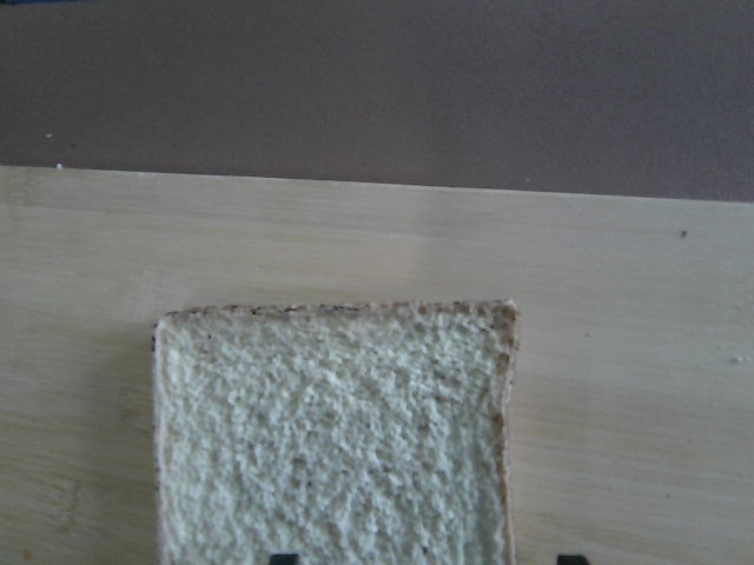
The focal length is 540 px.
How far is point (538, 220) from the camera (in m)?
0.164
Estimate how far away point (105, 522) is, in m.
0.180
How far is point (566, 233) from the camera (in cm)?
16.1
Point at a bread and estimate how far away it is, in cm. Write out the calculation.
Location: (331, 434)
Endpoints: (156, 433), (507, 433)
Size in pixels = 507 - 156 = 351 px
True size ≈ 10.7 cm
Depth = focal length × true size / size in pixels = 540 × 10.7 / 351 = 16.5 cm
